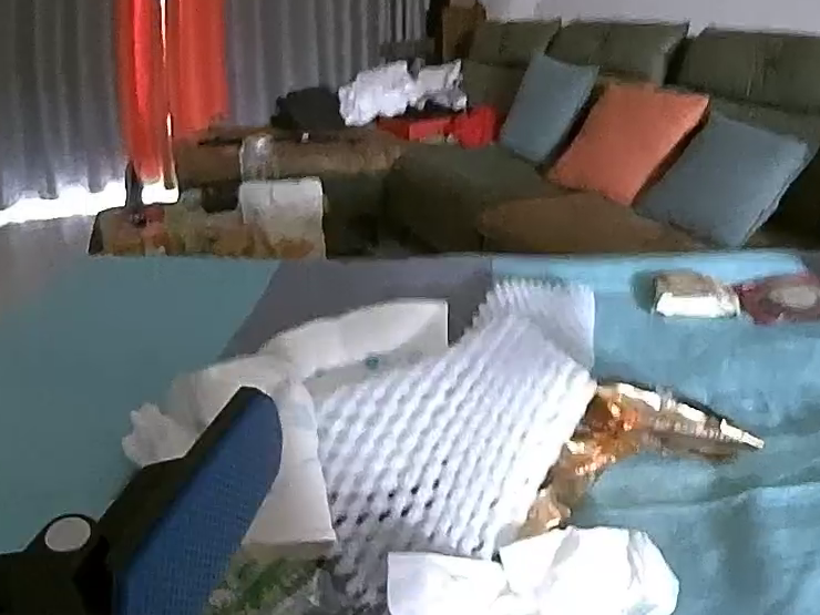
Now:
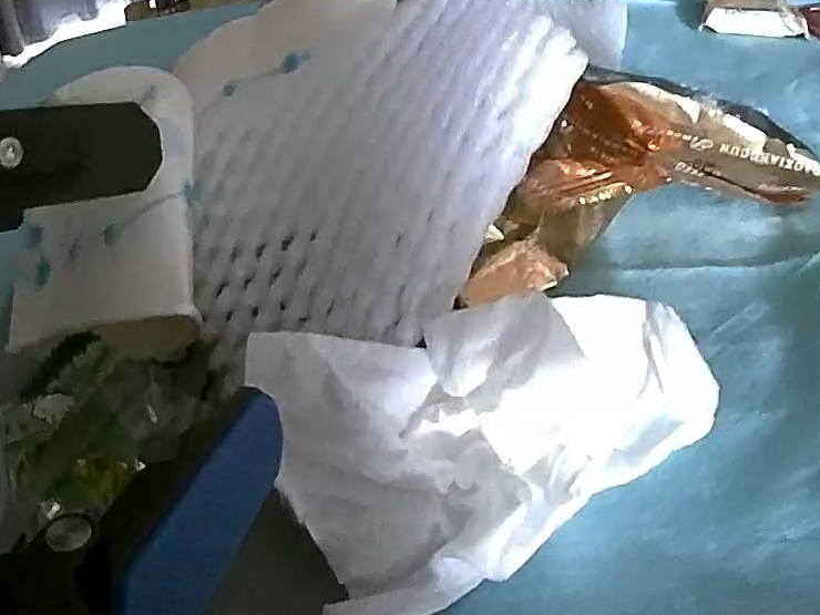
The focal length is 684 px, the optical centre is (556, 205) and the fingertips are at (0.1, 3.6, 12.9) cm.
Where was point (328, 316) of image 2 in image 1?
[429, 542]
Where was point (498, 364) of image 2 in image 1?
[548, 572]
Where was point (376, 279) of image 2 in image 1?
[465, 521]
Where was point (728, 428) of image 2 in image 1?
[686, 607]
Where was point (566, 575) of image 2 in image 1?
out of view
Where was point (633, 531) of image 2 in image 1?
out of view
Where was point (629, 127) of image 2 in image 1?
[610, 414]
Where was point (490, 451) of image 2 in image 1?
out of view
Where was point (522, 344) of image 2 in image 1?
[561, 560]
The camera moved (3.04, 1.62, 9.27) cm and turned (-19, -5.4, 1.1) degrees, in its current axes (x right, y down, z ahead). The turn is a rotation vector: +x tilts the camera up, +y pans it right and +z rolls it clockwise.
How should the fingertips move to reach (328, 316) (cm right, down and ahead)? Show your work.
In image 1: (429, 542)
Lens distortion: large, but it has little effect on this depth
With the camera's turn undone = (429, 542) rotated by (19, 5.4, -1.1) degrees = (508, 291)
Disparity in x = 508 − 328 = 180 px
Pixels from centre = 508 − 556 = -48 px
Depth = (focal length × move right − pixels from centre × move ahead) / disparity = (684 × 3.04 − (-48) × 9.27) / 180 = (2079.36 − (-444.96)) / 180 = 2524.32 / 180 = 14.0 cm
Right of the camera ≈ -4.9 cm
Down from the camera ≈ 2.4 cm
Offset = (right, down, depth) − fingertips = (-4.9, 2.4, 14.0) − (0.1, 3.6, 12.9) = (-5.0, -1.2, 1.1) cm
Between the fingers? no
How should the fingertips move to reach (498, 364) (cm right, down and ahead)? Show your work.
In image 1: (548, 572)
Lens distortion: large, but it has little effect on this depth
With the camera's turn undone = (548, 572) rotated by (19, 5.4, -1.1) degrees = (615, 316)
Disparity in x = 615 − 498 = 117 px
Pixels from centre = 615 − 556 = 59 px
Depth = (focal length × move right − pixels from centre × move ahead) / disparity = (684 × 3.04 − 59 × 9.27) / 117 = (2079.36 − 546.93) / 117 = 1532.43 / 117 = 13.1 cm
Right of the camera = (x − centre x) × depth / focal length = (498 − 556) × 13.1 / 684 = -1.1 cm
Down from the camera = (y − centre y) × depth / focal length = (364 − 205) × 13.1 / 684 = 3.0 cm
Offset = (right, down, depth) − fingertips = (-1.1, 3.0, 13.1) − (0.1, 3.6, 12.9) = (-1.2, -0.6, 0.2) cm
Between the fingers? yes
